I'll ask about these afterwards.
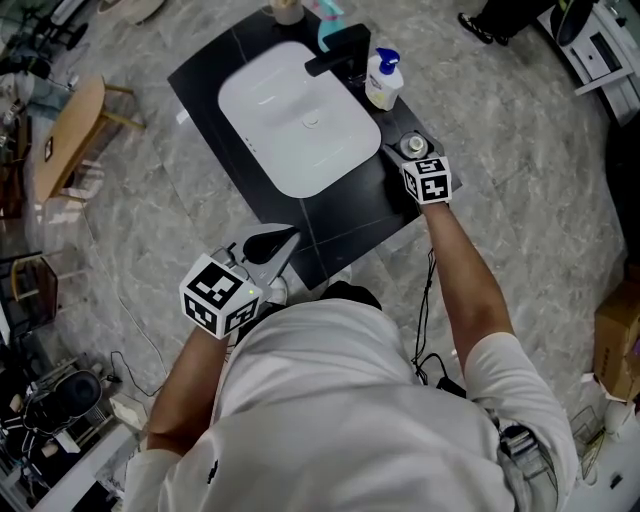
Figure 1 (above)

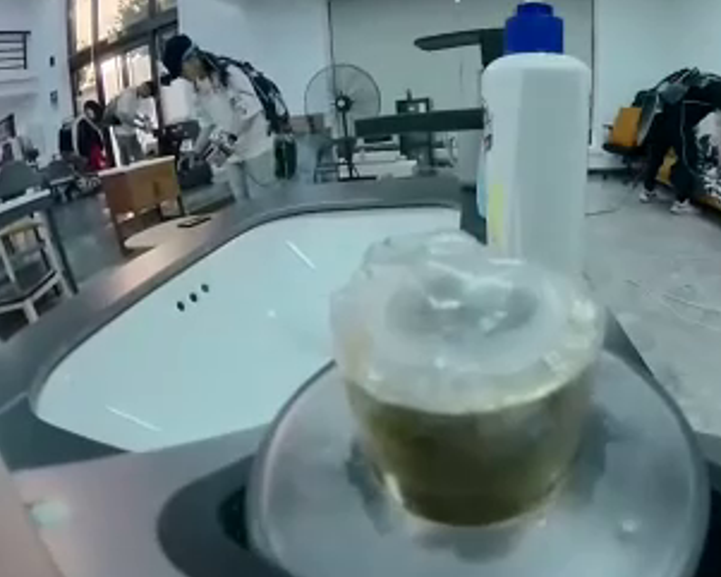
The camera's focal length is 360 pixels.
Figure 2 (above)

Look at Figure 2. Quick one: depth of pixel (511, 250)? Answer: 15.7 centimeters.
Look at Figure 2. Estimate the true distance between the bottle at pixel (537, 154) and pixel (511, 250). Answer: 4.7 centimeters.
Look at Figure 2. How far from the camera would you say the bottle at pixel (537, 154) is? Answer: 13.1 centimeters.
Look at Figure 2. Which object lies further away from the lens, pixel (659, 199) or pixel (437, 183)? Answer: Pixel (659, 199).
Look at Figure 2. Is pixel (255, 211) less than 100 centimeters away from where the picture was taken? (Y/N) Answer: Y.
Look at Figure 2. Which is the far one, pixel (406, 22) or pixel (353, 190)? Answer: Pixel (406, 22).
